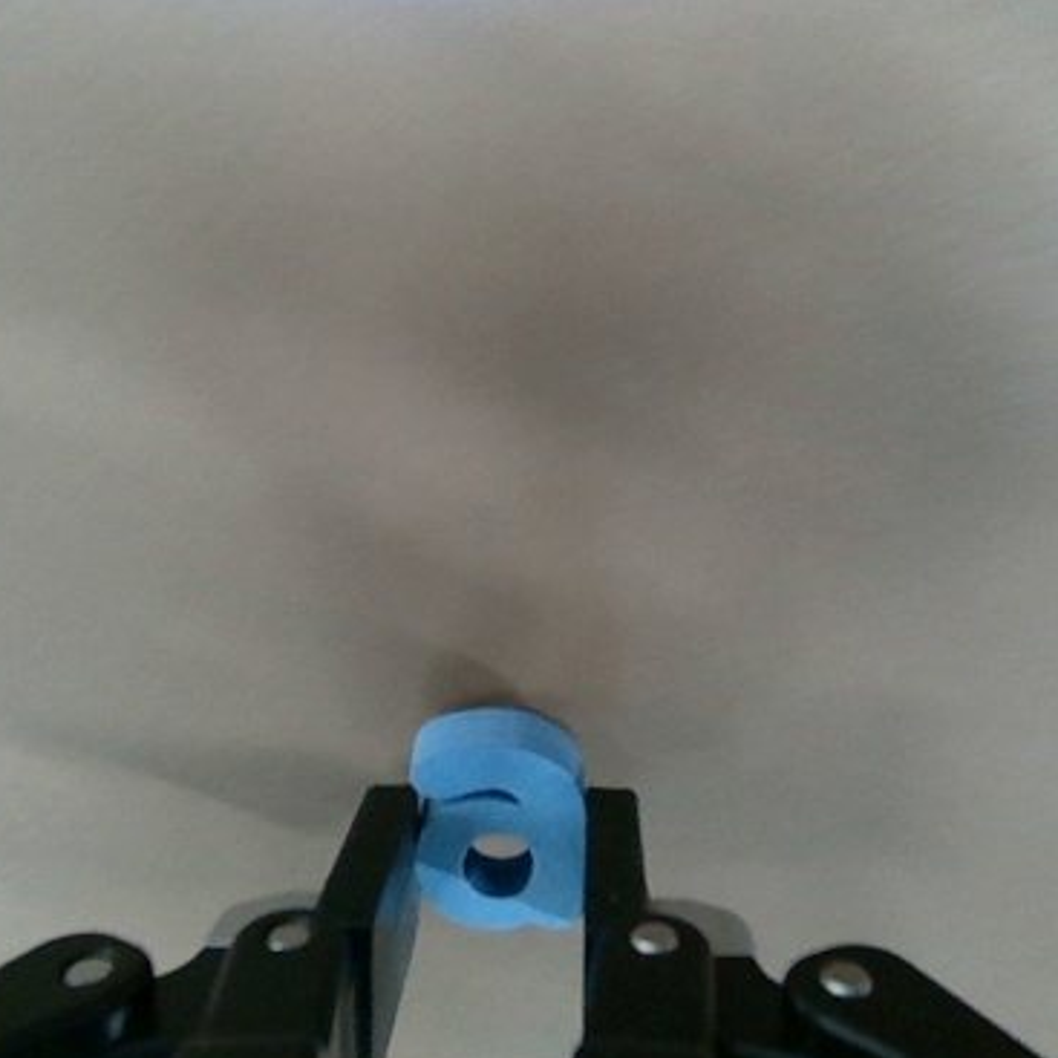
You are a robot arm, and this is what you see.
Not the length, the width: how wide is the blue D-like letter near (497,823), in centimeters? 2.2 centimeters wide.
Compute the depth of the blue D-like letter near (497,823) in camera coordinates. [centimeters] 15.0 centimeters.
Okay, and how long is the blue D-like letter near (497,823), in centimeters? That's around 3.1 centimeters.
